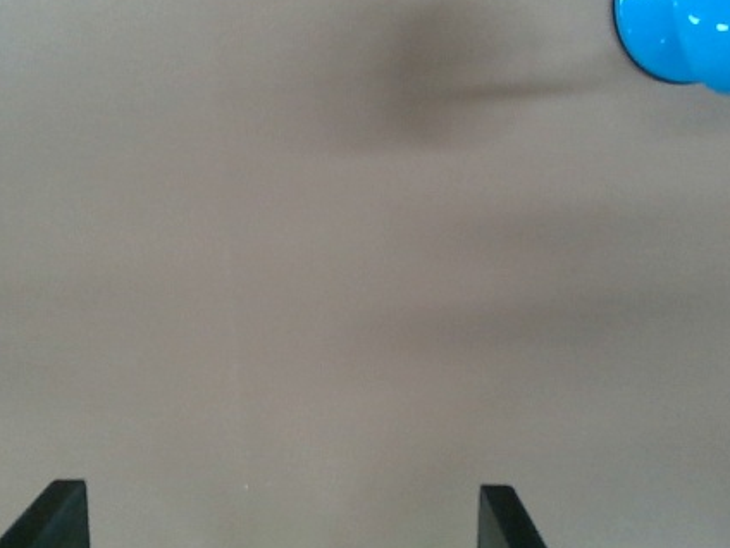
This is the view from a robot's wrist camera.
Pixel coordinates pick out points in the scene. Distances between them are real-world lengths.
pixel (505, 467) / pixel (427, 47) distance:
16.2 inches
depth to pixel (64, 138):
21.1 inches
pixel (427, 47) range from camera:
21.6 inches
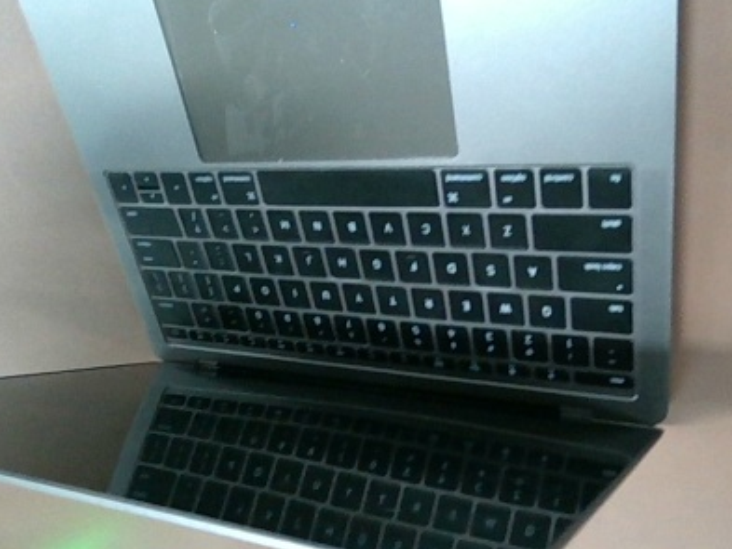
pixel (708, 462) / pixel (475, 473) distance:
5.9 inches
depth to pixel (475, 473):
8.7 inches
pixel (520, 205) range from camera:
11.5 inches
